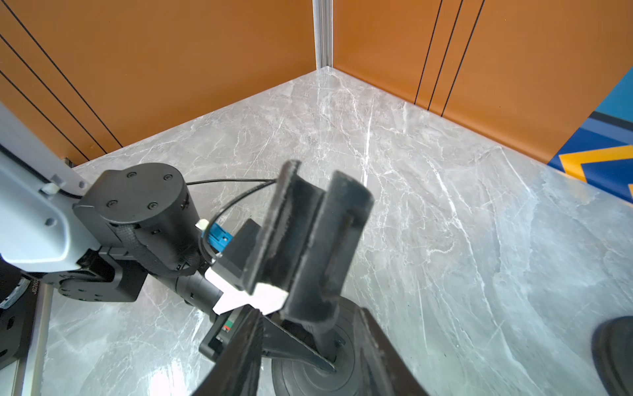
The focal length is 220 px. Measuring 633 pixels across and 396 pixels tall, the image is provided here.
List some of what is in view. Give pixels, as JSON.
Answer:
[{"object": "clip", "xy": [308, 232]}]

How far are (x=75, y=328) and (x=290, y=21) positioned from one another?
2.389ft

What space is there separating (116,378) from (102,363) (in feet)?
0.088

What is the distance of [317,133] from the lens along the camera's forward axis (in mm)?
478

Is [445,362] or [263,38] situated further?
[263,38]

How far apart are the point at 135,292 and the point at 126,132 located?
1.577ft

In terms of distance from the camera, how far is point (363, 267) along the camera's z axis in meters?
0.283

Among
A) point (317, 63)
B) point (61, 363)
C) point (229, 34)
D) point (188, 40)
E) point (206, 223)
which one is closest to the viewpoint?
point (206, 223)

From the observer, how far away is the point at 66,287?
0.190 meters

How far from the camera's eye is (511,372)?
208 millimetres

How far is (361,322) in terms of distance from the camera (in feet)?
0.300

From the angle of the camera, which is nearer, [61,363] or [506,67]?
[61,363]

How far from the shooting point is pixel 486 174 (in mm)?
364

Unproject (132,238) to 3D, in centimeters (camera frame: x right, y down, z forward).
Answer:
(-12.3, 2.9, 15.4)

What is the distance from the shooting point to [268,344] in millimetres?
171

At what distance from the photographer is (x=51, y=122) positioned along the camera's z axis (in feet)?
1.487

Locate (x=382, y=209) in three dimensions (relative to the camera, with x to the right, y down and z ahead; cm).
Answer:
(11.1, 2.2, 33.8)

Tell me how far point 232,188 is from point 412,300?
0.314 m
